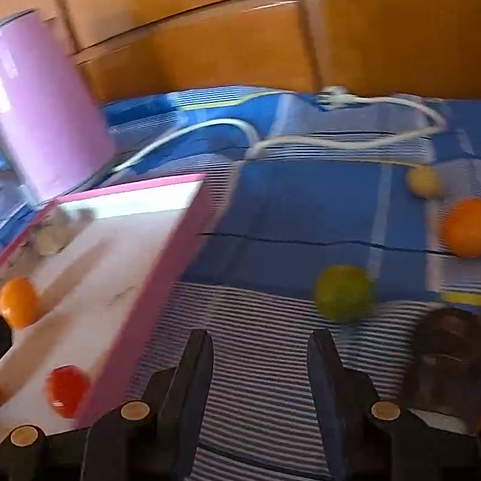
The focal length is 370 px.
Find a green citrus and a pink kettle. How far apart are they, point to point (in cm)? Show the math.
Green citrus: at (344, 294), depth ≈ 19.0 cm
Pink kettle: at (36, 113), depth ≈ 35.2 cm
Offset in the image plane ≈ 34.2 cm
Depth offset = 35.2 − 19.0 = 16.2 cm
Distance = √(offset in the image plane² + depth offset²) = √(34.2² + 16.2²) = 37.8 cm
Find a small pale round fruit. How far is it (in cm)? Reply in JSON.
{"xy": [424, 181], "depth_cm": 26.9}
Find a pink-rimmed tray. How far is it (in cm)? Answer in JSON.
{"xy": [170, 241], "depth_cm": 24.0}
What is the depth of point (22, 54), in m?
0.319
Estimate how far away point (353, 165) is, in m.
0.320
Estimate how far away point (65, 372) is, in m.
0.173
